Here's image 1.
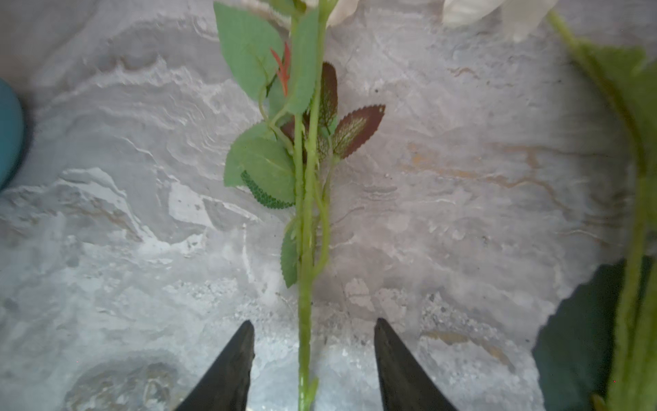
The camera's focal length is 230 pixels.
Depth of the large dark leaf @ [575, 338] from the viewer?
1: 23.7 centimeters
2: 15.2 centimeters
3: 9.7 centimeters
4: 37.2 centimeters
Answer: 3
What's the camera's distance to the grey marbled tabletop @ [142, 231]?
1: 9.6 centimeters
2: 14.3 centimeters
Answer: 2
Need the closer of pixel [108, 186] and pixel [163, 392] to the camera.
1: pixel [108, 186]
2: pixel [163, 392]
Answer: 2
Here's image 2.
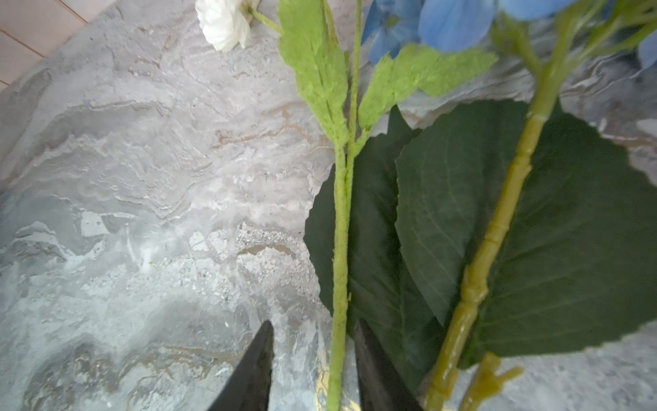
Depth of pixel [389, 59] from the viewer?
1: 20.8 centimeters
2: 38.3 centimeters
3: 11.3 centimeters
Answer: 3
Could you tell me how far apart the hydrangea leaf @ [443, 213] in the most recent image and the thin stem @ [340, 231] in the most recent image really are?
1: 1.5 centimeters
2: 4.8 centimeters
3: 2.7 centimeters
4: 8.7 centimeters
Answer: 2
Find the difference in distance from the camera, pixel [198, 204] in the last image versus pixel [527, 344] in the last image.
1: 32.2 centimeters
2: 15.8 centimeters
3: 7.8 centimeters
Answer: 3
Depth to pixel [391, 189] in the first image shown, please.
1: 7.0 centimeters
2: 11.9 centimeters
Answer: 2
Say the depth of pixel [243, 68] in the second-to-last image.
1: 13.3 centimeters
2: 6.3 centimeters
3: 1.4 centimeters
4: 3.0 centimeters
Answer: 1
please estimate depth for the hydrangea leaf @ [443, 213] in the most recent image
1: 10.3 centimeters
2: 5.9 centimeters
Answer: 1
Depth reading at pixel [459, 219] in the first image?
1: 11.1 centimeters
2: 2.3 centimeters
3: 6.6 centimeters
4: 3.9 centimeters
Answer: 1
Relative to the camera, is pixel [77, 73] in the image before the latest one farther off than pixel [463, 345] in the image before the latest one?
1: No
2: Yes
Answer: 2
